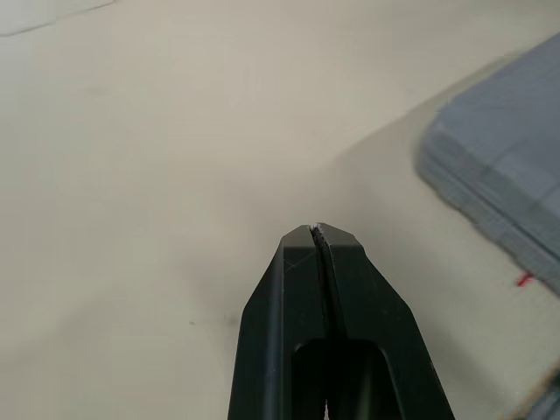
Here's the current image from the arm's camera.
Q1. What's nearer the camera in this picture, the surface at 436,198 or the surface at 336,278?
A1. The surface at 336,278 sits closer.

Q2. Is the surface at 254,319 at less than 4 centimetres from the camera? True or false?
A2. false

Q3. please estimate depth for the surface at 508,214
A3. It's about 17.2 centimetres away.

Q4. Can you tell me which is farther away, the surface at 285,273 or the surface at 65,13?
A4. I think the surface at 65,13.

Q5. How far do you reckon the surface at 285,273 is from the surface at 436,198?
A5. Approximately 15.7 centimetres.

Q6. I'd like to know the distance between the surface at 254,319 and the surface at 65,13.
A6. My estimate is 34.4 centimetres.

Q7. For this image, determine the depth of the surface at 507,171.
A7. It's roughly 16.8 centimetres from the lens.

